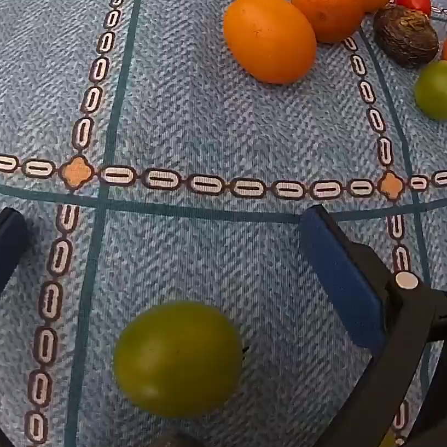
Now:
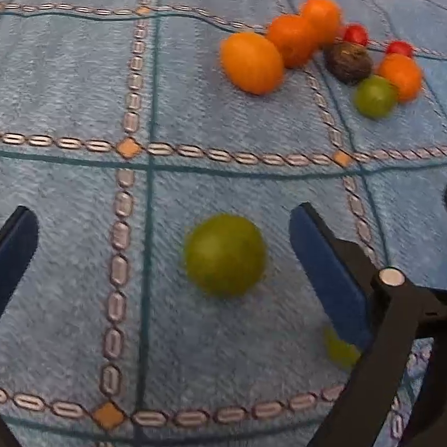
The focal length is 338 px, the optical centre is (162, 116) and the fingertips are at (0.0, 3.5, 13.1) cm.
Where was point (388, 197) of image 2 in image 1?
[444, 244]
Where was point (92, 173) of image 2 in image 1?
[26, 208]
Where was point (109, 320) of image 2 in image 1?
[32, 401]
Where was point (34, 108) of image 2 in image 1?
out of view
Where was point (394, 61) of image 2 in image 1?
out of view
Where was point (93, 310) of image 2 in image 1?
[14, 386]
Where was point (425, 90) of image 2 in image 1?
out of view
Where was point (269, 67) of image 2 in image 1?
[293, 42]
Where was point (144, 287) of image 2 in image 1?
[74, 372]
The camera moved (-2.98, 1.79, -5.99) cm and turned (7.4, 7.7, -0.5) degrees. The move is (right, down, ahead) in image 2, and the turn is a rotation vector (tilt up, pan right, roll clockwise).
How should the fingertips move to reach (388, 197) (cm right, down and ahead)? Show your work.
In image 1: (444, 244)
Lens distortion: too large to triangulate
Depth by eye ≈ 15.9 cm
Right of the camera ≈ 13.1 cm
Down from the camera ≈ 4.7 cm
From the fingertips = (right, down, depth) - fingertips = (13.1, 4.7, 15.9) - (0.0, 3.5, 13.1) = (13.1, 1.2, 2.8) cm
Would the fingertips close on that exact spot? no
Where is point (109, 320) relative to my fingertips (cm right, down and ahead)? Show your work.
In image 1: (32, 401)
Lens distortion: too large to triangulate
Depth by eye ≈ 11.3 cm
Right of the camera ≈ -2.0 cm
Down from the camera ≈ 8.0 cm
From the fingertips = (right, down, depth) - fingertips = (-2.0, 8.0, 11.3) - (0.0, 3.5, 13.1) = (-2.0, 4.5, -1.8) cm
Would the fingertips close on that exact spot? no
